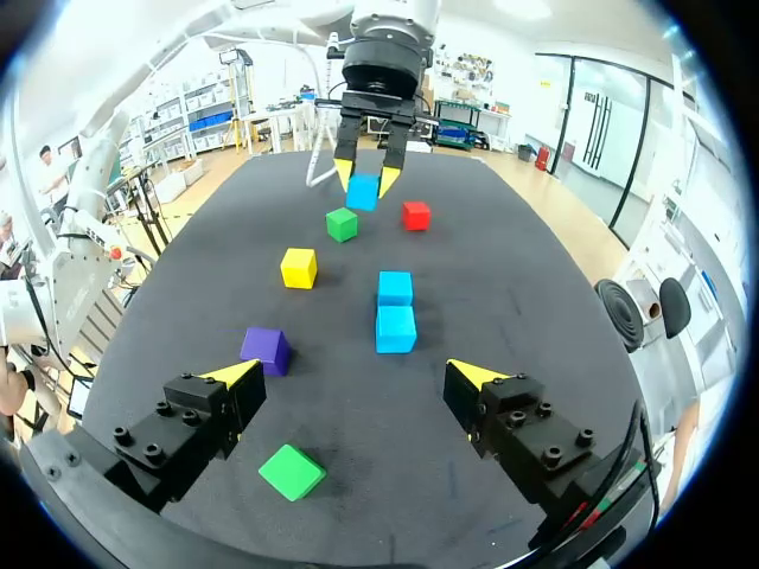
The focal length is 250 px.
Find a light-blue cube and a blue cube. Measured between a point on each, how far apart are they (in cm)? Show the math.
Light-blue cube: pixel (396, 326), depth ≈ 19.7 cm
Blue cube: pixel (394, 289), depth ≈ 22.7 cm
Gap across the image ≈ 2.8 cm
Depth gap = 22.7 - 19.7 = 3.0 cm
Distance = sqrt(gap across the image^2 + depth gap^2) = sqrt(2.8^2 + 3.0^2) = 4.1 cm
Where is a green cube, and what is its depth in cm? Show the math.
Location: (340, 219)
Edge pixels: (327, 225), (357, 225)
Apparent span = 357 - 327 = 30 px
Physical span ≈ 3.8 cm
Depth = focal length * physical span / apparent span = 250 * 3.8 / 30 = 31.7 cm
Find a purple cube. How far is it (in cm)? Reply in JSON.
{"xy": [265, 344], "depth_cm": 17.9}
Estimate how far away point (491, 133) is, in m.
3.69
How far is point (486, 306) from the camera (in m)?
0.25
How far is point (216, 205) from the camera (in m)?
0.41
